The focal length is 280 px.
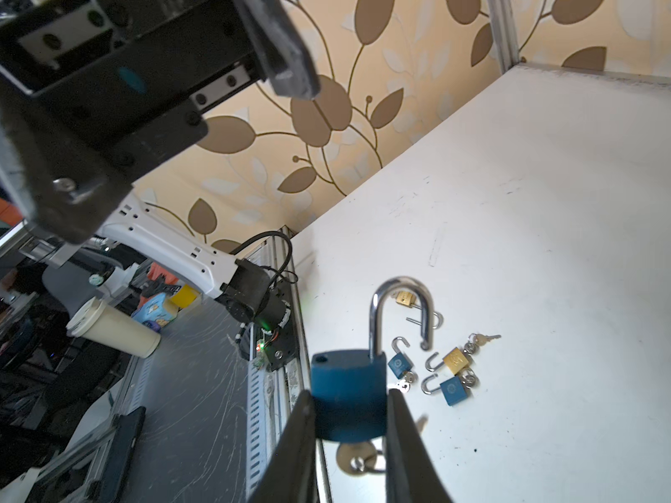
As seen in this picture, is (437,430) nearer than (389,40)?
Yes

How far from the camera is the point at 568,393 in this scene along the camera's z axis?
10.73 inches

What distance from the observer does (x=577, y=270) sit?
32.9cm

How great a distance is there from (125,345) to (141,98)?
84.0 cm

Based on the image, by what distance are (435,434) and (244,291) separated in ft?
1.140

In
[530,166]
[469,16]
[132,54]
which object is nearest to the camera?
[132,54]

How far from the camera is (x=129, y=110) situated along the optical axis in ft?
0.486

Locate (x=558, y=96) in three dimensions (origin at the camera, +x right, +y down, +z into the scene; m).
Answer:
(0.435, -0.284, 0.518)

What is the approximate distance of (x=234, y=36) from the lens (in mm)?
151

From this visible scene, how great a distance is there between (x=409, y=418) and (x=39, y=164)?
0.447 ft

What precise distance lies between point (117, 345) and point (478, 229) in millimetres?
904

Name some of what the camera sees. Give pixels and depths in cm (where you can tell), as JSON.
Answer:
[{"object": "blue padlock", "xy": [348, 392], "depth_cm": 8.8}, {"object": "key", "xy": [357, 459]}]

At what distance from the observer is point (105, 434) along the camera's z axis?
0.685 metres

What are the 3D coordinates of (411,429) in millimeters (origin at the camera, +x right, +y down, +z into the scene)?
(20, 43, 73)

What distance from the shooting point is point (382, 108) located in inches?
28.15

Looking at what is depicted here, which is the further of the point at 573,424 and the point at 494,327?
the point at 494,327

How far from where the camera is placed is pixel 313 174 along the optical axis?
771 mm

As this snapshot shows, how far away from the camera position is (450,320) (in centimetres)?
38.7
